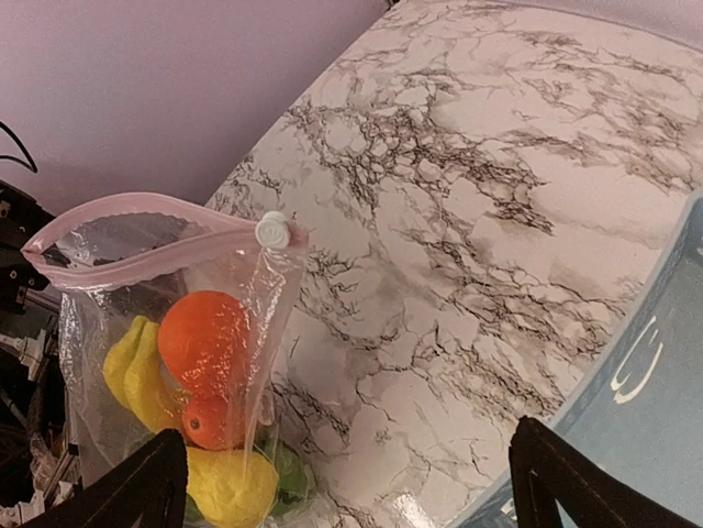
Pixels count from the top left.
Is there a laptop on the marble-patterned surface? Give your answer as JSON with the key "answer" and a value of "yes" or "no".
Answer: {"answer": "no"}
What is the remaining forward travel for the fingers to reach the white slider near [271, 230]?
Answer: The axial distance from the jaws to the white slider near [271, 230] is 9.5 centimetres.
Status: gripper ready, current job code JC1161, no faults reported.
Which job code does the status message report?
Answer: The status message reports job code JC1161.
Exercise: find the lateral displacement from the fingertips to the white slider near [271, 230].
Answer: The lateral shift required before the jaws line up with the white slider near [271, 230] is 3.2 centimetres to the left.
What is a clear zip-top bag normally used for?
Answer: It is normally used for storing food or small items and keeping them sealed.
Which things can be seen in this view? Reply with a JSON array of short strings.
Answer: ["clear plastic bag with a pink zip edge", "red and yellow rounded items", "marble-patterned surface", "blue-grey tray or bin", "black gripper fingers"]
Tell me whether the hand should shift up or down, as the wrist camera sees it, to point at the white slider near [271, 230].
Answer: In the camera picture, the jaws need to travel toward the white slider near [271, 230] by going up.
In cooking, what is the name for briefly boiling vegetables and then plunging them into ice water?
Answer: Blanching
